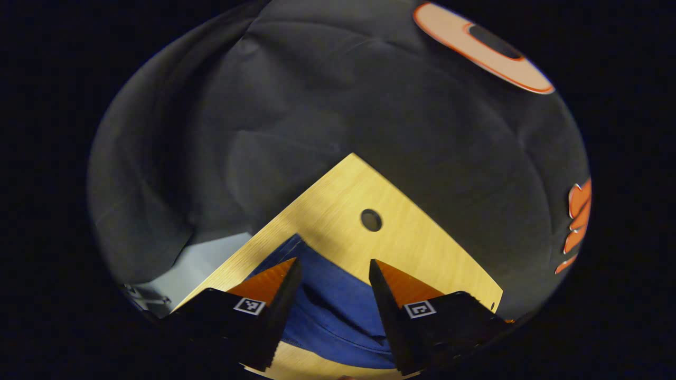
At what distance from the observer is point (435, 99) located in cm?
20.0

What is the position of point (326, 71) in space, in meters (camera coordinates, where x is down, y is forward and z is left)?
(-0.270, 0.244, 0.022)

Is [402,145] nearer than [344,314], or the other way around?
[344,314]

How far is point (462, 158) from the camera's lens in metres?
0.245

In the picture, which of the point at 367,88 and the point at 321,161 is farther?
the point at 321,161

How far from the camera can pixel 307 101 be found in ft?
1.041

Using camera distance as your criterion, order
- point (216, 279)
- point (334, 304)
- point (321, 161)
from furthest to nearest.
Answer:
1. point (321, 161)
2. point (334, 304)
3. point (216, 279)

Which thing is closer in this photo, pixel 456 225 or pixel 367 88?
pixel 367 88

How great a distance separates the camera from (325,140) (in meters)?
0.401

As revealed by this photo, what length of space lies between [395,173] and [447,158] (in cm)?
15.2

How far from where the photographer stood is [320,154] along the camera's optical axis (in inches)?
17.61

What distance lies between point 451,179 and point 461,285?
1.350ft

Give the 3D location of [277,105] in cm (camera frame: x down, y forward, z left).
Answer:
(-24.5, 33.8, 14.6)

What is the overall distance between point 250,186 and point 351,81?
0.586 meters

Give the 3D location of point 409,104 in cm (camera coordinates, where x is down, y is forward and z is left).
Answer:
(-17.8, 23.7, -12.4)

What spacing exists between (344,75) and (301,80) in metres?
0.093

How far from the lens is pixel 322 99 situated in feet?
1.001

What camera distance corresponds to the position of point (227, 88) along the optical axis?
0.925 feet

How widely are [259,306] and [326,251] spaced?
0.247m

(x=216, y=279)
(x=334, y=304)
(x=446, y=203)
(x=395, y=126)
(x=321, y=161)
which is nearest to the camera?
(x=216, y=279)

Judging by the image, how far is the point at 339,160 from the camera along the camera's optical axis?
17.53 inches

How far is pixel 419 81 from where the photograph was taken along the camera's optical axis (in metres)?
0.190

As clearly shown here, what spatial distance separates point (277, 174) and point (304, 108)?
0.312 m
